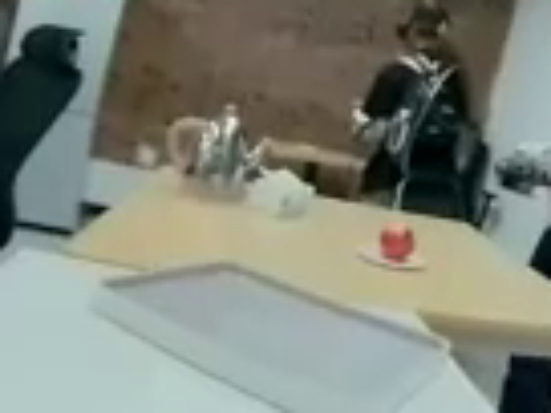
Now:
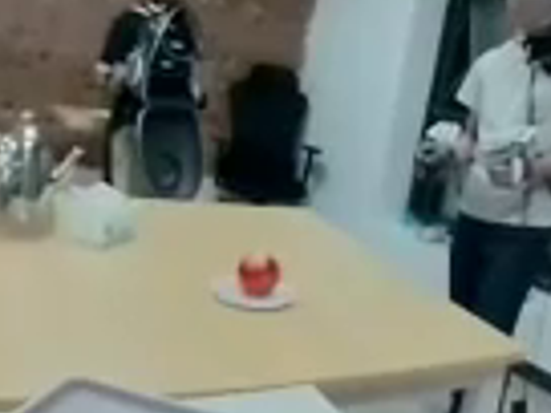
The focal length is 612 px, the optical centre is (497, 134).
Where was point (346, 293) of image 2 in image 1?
[469, 269]
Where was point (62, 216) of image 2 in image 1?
[251, 192]
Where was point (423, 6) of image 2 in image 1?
out of view
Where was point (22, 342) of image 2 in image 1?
[197, 251]
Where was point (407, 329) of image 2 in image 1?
[518, 303]
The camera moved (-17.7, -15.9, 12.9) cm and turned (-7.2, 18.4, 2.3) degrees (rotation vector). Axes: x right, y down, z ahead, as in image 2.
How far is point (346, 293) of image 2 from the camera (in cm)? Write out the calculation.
Same point in image 1: (469, 269)
Lens distortion: too large to triangulate
Estimated depth ≈ 119.2 cm
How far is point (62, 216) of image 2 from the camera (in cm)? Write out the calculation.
Same point in image 1: (251, 192)
Lens distortion: too large to triangulate
Estimated depth ≈ 113.1 cm
